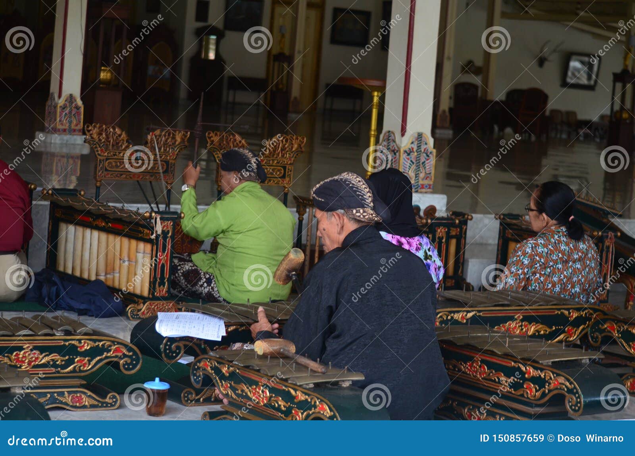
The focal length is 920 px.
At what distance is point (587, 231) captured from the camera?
19.6 feet

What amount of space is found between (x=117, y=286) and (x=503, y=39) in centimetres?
1664

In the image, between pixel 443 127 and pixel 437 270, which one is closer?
pixel 437 270

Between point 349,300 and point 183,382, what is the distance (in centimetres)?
132

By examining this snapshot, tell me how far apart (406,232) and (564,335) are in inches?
33.9

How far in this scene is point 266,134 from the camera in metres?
12.8

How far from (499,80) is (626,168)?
295 inches

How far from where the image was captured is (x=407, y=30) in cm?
694

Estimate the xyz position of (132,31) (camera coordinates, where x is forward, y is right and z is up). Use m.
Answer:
(18.58, -3.75, 4.00)

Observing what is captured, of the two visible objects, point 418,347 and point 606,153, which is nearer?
point 418,347

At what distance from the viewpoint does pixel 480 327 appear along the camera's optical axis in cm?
358

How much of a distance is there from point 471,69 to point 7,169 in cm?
1511

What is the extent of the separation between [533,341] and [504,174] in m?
7.58

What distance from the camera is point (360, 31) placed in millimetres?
20188

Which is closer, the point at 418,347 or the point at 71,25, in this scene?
the point at 418,347

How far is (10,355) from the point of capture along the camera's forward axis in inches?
127

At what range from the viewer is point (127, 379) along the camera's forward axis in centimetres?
395

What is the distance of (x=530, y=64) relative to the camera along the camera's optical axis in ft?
66.2

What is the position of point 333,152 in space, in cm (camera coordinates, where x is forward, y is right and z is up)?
(1149, 20, 94)

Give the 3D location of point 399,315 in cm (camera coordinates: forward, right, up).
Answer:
(274, 24, -26)

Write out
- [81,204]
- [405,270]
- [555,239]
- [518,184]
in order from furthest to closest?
[518,184] > [81,204] > [555,239] > [405,270]

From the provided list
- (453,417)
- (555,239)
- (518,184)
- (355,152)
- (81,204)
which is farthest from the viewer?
(355,152)

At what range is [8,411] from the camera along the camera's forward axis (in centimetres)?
264
